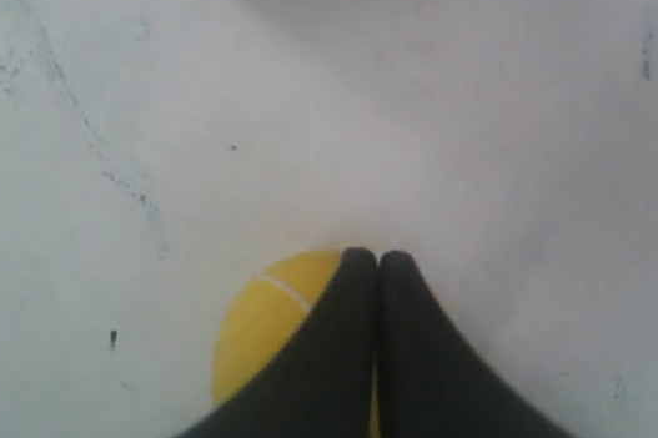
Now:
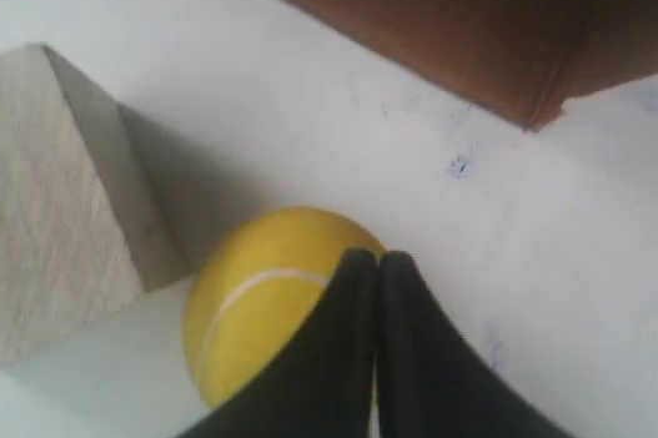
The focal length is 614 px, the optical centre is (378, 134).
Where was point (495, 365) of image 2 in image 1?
[644, 54]
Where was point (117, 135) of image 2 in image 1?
out of view
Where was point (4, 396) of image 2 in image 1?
[210, 6]
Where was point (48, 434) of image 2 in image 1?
[248, 47]
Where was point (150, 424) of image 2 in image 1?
[336, 53]
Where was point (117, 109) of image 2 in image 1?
out of view
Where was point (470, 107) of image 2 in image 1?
out of view
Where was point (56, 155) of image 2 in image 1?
out of view
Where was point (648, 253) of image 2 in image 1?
out of view
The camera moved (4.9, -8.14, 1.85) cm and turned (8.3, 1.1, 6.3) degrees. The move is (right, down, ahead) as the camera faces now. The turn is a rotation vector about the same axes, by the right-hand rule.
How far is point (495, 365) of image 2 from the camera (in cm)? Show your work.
Same point in image 1: (644, 54)
Lens distortion: small
Without the rotation = (644, 54) rotated by (-8.3, -1.1, -6.3) degrees = (622, 116)
Shift in y = 116 - 365 = -249 px
Pixels from centre = 116 - 134 = -18 px
Depth = (focal length * move down - pixels from centre * move ahead) / shift = (614 * (-8.14) - (-18) * 1.85) / (-249) = (-4997.96 - (-33.3)) / (-249) = -4964.66 / (-249) = 19.9 cm
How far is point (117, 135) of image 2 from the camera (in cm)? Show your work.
Same point in image 1: out of view, so can't triangulate
Depth ≈ 17.6 cm
